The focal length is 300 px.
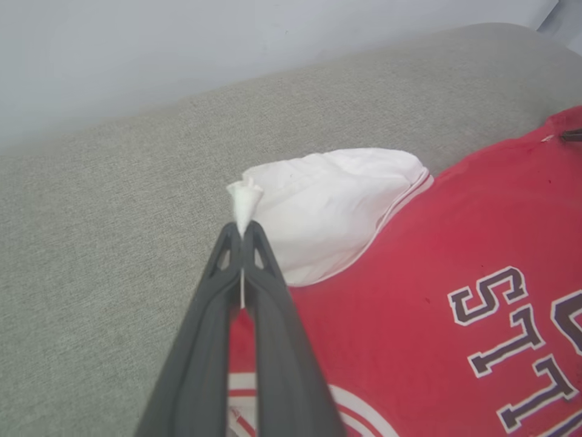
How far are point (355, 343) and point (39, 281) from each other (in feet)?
0.718

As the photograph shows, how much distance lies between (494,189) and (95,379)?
332mm

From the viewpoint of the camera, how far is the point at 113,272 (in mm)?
198

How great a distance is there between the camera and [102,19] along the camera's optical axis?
12.86 inches

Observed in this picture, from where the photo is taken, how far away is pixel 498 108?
35.5 cm

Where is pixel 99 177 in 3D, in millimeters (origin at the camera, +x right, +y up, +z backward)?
(-170, 37, -245)

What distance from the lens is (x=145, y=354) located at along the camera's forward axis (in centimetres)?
17.5

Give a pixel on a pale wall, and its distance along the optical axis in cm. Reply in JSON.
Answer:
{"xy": [50, 73], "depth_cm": 33.8}

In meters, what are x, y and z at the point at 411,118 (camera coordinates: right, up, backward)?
(0.126, 0.106, -0.325)

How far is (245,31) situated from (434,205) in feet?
1.249

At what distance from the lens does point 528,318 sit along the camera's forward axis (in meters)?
0.223

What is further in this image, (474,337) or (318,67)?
(318,67)

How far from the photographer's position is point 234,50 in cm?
45.3

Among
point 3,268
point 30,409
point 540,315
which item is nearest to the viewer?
point 30,409

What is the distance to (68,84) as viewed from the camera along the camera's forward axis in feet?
1.176

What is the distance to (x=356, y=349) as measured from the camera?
191mm

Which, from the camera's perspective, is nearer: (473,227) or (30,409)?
(30,409)

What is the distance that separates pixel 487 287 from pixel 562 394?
0.252 feet
